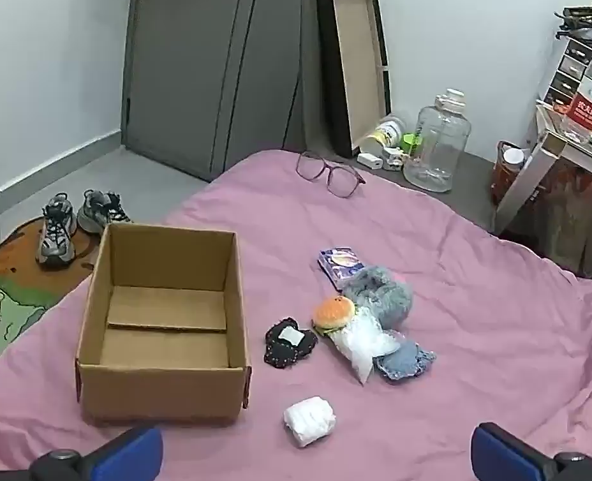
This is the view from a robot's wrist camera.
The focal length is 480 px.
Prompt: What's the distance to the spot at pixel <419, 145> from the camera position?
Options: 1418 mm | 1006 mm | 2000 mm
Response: 1006 mm

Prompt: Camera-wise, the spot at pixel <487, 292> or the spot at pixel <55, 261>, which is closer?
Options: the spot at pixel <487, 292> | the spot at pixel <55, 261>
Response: the spot at pixel <487, 292>

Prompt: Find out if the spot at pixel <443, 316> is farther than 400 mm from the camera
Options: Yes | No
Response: Yes

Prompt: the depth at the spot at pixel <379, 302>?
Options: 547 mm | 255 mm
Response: 547 mm

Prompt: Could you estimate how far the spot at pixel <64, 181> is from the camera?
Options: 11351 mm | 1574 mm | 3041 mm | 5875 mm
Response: 1574 mm

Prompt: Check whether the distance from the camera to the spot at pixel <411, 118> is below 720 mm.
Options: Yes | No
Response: No

